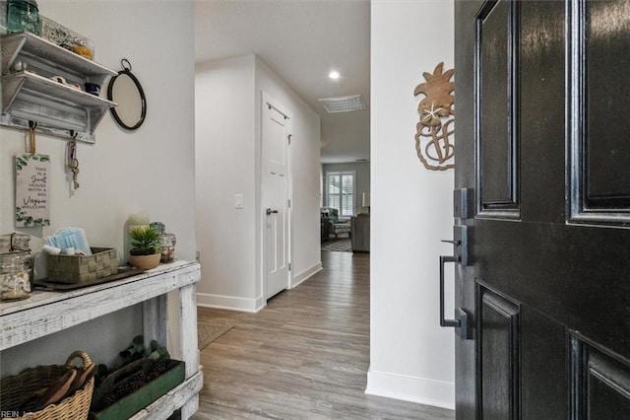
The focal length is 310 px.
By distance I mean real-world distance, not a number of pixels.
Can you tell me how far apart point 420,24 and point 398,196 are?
0.93m

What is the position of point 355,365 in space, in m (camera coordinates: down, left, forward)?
(1.04, -0.27, 2.09)

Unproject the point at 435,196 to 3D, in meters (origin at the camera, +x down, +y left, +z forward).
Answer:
(-0.07, -0.65, 1.67)

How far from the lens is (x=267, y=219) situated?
3.49m

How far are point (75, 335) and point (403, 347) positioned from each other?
1.57 metres

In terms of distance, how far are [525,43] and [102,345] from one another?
181 cm

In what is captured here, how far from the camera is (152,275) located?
51.8 inches

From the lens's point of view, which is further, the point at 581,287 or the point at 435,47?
the point at 435,47

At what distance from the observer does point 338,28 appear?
8.72ft

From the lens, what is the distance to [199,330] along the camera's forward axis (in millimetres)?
2660

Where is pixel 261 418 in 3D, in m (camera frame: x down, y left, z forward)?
(1.05, 0.27, 1.56)

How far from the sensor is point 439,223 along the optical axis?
1660 millimetres

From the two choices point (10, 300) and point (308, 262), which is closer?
point (10, 300)

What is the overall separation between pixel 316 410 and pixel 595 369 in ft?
5.07

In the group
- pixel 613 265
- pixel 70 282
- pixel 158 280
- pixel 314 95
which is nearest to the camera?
pixel 613 265

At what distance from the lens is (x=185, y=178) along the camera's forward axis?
1.85 m

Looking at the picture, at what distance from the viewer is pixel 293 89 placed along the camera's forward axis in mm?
4133

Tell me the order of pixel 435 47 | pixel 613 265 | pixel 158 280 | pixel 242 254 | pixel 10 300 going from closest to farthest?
pixel 613 265 < pixel 10 300 < pixel 158 280 < pixel 435 47 < pixel 242 254

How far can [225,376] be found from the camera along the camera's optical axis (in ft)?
6.40

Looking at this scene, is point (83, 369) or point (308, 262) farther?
point (308, 262)

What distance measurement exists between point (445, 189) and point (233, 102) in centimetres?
241

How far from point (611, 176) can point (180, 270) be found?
151 centimetres

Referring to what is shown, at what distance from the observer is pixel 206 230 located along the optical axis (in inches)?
132
